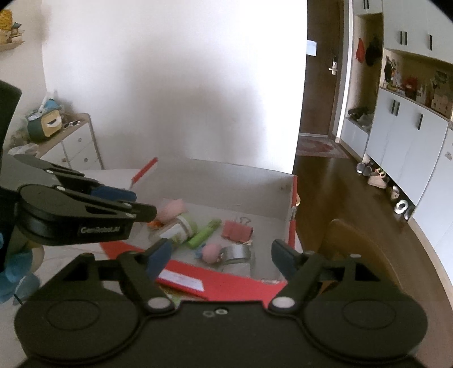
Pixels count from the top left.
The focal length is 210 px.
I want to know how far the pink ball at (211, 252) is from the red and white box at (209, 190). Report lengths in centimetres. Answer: 13.8 cm
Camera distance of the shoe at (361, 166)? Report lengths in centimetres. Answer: 190.1 cm
